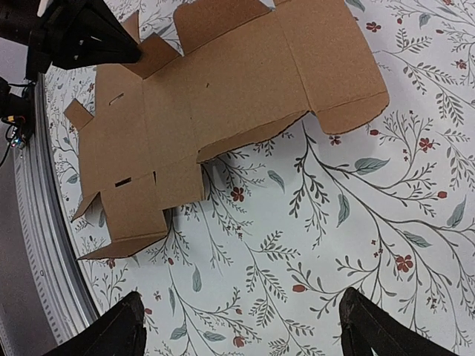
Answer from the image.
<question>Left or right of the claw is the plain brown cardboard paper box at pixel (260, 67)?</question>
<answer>right</answer>
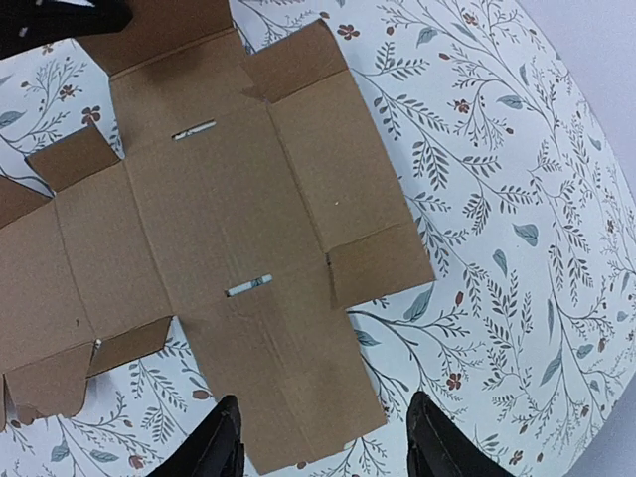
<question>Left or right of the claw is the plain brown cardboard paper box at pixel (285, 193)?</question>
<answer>left</answer>
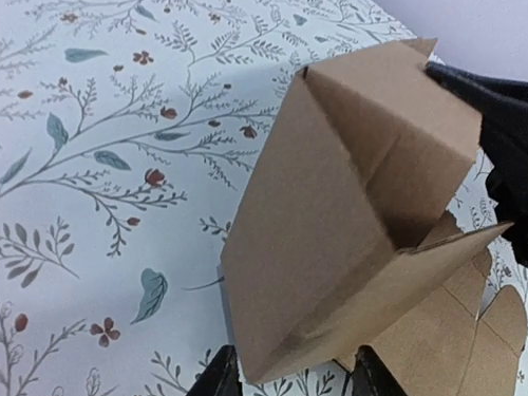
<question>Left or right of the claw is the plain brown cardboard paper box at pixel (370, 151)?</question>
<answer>right</answer>
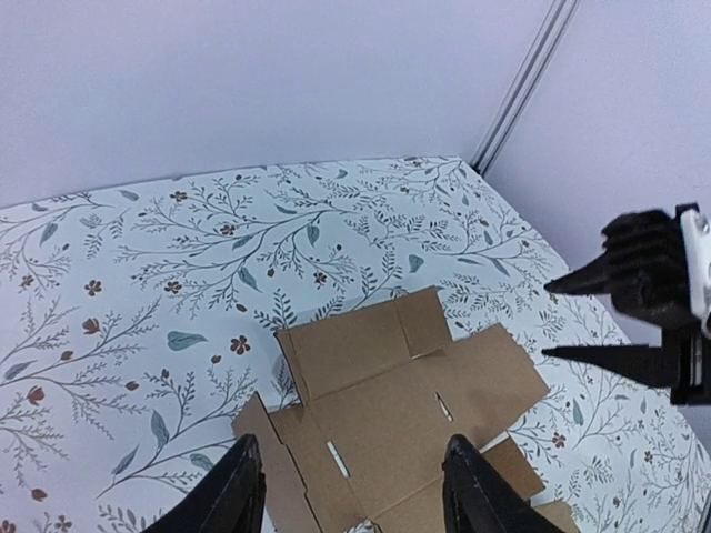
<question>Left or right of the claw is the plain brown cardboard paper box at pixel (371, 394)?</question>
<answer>right</answer>
